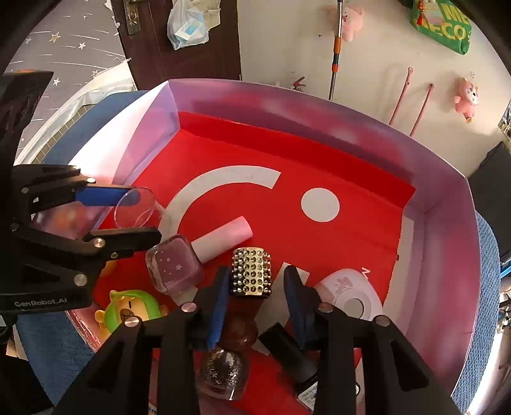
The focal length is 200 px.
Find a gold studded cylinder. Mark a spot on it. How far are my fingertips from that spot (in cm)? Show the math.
Where the fingertips would meet: at (257, 275), depth: about 12.9 cm
Gold studded cylinder: at (251, 271), depth: about 11.5 cm
Ahead = object depth - fingertip depth = 11.5 - 12.9 = -1.4 cm
Right of the fingertips: about -0.4 cm
Down from the fingertips: about -0.6 cm
Distance = sqrt(ahead^2 + right^2 + down^2) = sqrt((-1.4)^2 + (-0.4)^2 + (-0.6)^2) = 1.6 cm
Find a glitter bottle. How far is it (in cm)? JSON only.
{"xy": [225, 373], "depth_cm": 8.2}
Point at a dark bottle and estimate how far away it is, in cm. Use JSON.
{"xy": [291, 354], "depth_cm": 9.3}
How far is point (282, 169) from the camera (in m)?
0.172
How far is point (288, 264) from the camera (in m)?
0.135
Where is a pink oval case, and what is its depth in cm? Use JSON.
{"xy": [348, 292], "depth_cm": 9.9}
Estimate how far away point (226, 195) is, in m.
0.164
